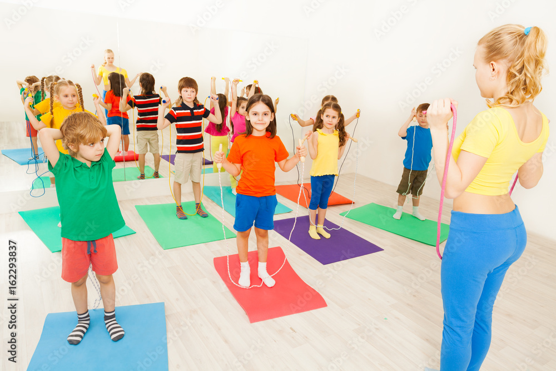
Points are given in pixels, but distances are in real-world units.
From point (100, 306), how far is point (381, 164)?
423cm

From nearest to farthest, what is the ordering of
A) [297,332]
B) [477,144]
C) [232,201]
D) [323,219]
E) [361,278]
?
[477,144], [297,332], [361,278], [323,219], [232,201]

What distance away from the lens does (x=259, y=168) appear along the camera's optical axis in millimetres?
2236

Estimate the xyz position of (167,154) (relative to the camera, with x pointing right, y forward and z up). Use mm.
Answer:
(-1271, 4023, 350)

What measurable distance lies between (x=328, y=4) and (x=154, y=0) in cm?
234

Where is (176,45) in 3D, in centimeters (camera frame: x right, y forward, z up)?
(-108, 372, 148)

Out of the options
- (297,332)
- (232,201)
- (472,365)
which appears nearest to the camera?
(472,365)

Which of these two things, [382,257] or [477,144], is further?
[382,257]

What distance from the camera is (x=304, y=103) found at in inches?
193

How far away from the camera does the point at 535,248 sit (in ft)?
11.0

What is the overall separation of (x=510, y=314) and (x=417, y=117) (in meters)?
2.02

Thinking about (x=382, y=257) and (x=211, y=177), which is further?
(x=211, y=177)

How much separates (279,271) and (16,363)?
1612 mm

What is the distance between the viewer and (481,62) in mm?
1201

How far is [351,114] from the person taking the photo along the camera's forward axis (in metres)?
5.36

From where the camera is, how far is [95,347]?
71.0 inches

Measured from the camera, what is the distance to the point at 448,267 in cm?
132

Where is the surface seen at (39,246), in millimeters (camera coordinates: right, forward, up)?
(-1908, 2812, -485)

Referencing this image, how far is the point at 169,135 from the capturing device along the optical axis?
386 cm

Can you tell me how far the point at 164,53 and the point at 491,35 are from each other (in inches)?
128

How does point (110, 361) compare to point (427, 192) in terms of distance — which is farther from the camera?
point (427, 192)

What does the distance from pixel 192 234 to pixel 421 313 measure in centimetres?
199

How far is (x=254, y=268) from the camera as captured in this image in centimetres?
269
